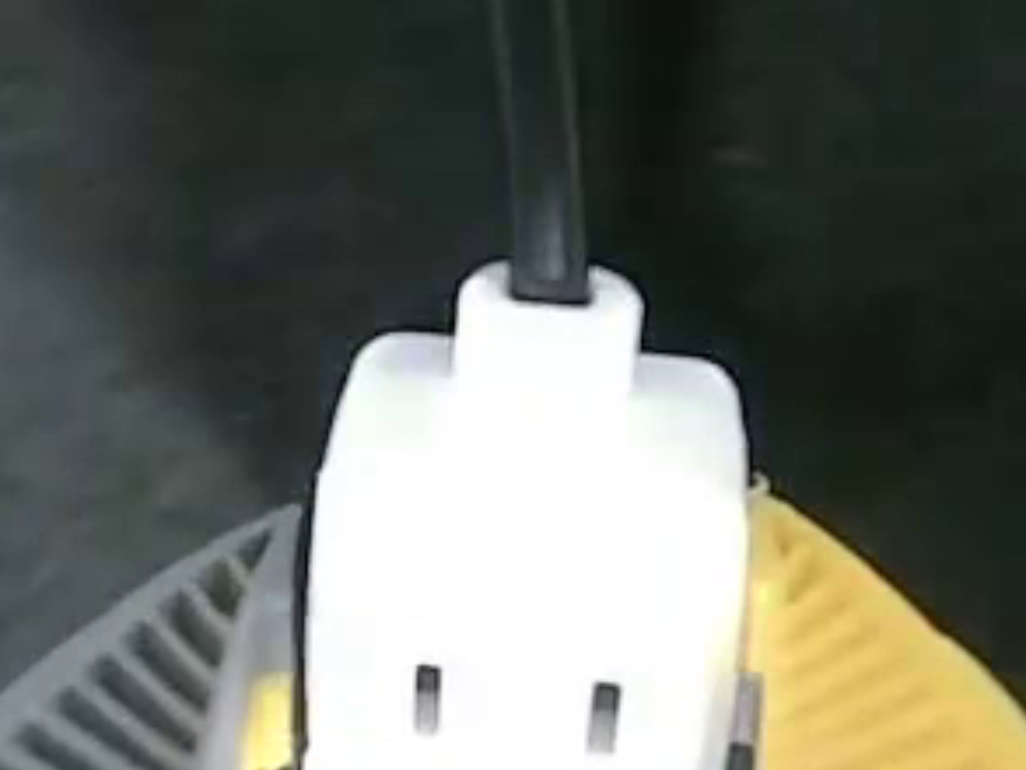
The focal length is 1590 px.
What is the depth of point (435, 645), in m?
0.108
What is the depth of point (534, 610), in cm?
10.7
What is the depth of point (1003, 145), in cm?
11.3
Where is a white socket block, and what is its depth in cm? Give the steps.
Pixel: (537, 477)
Edges: (308, 616), (738, 649)
Span in the image = √((738 - 308)² + (649 - 616)²) = 431 px
Actual span ≈ 2.9 cm
Depth = focal length × actual span / span in the image = 1590 × 2.9 / 431 = 10.7 cm
